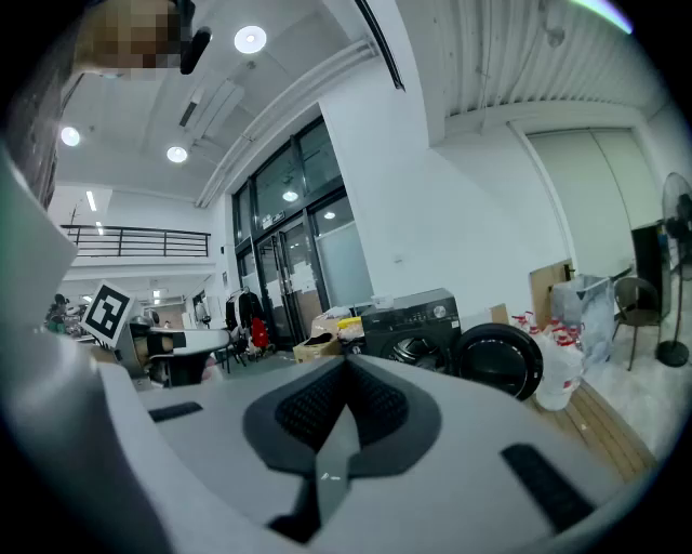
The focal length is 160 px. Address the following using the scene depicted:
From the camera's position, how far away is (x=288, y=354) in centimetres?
291.5

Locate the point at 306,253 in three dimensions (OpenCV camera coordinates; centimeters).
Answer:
(-68.4, -36.4, 276.3)

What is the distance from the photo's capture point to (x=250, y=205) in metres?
3.461

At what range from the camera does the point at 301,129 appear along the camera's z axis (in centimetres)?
273.2

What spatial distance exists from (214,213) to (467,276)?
20.244 feet

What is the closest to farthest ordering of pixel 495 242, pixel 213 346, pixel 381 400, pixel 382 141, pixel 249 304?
pixel 381 400, pixel 213 346, pixel 495 242, pixel 382 141, pixel 249 304

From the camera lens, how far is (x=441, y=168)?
1441mm

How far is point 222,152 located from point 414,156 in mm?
4496

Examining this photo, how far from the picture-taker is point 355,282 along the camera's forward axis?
93.08 inches

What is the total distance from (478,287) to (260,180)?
15.786 ft

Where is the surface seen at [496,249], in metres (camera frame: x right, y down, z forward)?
(1.492, -0.251, 1.262)

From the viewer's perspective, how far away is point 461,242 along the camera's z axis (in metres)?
1.429

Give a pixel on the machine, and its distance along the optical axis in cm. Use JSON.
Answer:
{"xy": [415, 327], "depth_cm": 88.1}

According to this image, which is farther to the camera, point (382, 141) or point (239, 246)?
point (239, 246)

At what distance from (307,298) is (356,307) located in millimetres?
943

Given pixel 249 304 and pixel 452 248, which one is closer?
pixel 452 248

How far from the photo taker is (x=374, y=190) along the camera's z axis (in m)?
1.812

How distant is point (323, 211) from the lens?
263.7 centimetres
